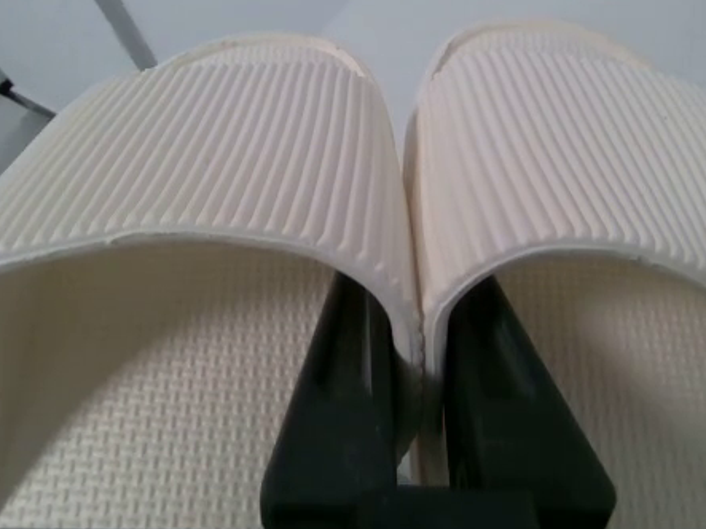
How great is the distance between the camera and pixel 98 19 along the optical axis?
95.9cm

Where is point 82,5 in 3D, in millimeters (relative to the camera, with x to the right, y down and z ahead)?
(-492, -471, 959)

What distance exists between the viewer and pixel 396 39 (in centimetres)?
36.4

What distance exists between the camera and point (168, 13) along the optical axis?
0.789 metres

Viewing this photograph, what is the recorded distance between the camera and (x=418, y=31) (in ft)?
1.198

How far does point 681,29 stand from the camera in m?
0.316

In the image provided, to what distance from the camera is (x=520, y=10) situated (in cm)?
35.9

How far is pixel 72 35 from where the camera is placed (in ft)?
3.623

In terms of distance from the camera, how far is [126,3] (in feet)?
2.776

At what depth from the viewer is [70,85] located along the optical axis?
1378 millimetres

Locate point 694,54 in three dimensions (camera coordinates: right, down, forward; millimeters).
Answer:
(205, -126, 303)

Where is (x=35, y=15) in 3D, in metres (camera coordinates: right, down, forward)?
(-0.684, -0.539, 1.142)
